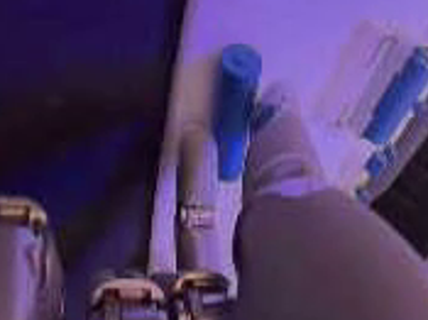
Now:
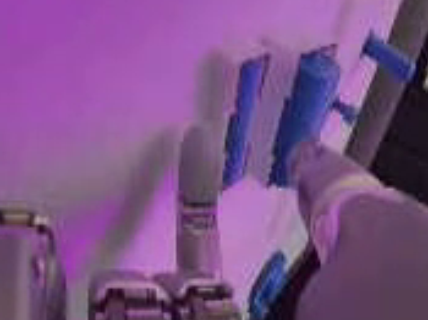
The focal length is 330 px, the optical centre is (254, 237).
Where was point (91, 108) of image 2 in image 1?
[298, 23]
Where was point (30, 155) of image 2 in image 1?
[258, 34]
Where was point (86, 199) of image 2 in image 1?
[266, 88]
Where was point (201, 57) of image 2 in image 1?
[357, 21]
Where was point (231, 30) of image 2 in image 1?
[376, 10]
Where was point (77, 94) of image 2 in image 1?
[296, 7]
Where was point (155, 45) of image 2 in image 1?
out of view
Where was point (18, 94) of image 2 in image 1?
out of view
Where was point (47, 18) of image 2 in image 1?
out of view
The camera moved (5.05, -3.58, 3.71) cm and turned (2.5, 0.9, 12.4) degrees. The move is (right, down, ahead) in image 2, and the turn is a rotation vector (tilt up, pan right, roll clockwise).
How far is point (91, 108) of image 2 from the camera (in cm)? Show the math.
Match in image 1: (298, 23)
Lens distortion: too large to triangulate
Depth ≈ 9.0 cm
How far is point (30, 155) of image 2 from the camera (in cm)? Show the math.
Match in image 1: (258, 34)
Lens distortion: too large to triangulate
Depth ≈ 8.0 cm
